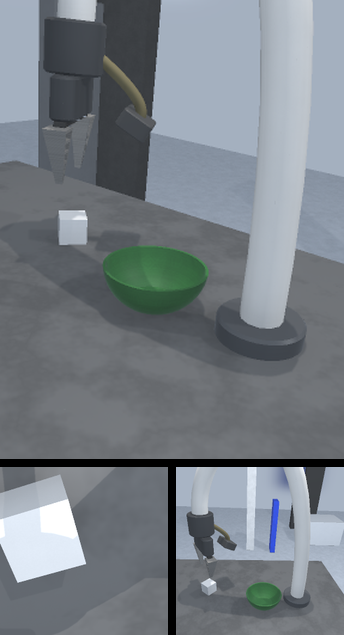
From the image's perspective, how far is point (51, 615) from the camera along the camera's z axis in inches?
8.13

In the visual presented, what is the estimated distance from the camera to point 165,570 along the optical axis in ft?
0.658

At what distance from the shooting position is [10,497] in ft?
0.474

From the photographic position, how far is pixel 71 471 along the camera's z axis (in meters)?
0.154

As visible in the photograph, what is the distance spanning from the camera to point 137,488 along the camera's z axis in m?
0.166

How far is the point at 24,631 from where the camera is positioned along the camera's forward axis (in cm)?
21.1

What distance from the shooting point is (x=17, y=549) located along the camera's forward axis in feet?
0.438

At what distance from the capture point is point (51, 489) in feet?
0.455

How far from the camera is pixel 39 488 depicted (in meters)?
0.144
